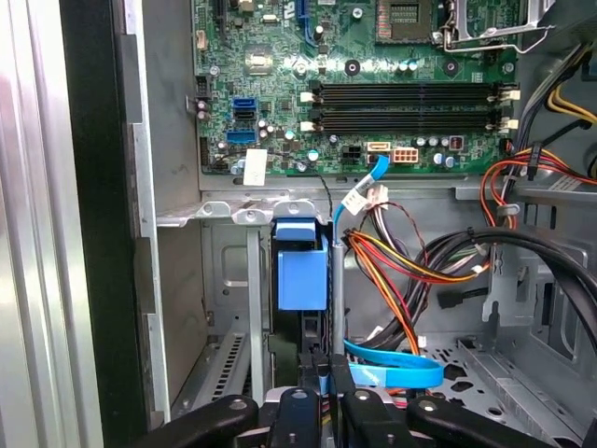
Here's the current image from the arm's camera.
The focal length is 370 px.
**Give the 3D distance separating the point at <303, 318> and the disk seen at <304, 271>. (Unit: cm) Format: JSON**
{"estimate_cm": 2.4}

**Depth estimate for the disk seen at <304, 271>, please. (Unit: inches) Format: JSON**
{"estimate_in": 6.4}

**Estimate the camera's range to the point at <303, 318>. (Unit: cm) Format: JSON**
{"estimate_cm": 17.1}

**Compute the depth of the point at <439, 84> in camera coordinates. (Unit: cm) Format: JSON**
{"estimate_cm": 28.4}

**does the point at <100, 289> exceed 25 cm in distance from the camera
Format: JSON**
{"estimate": false}

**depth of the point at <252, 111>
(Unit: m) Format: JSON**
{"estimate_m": 0.285}

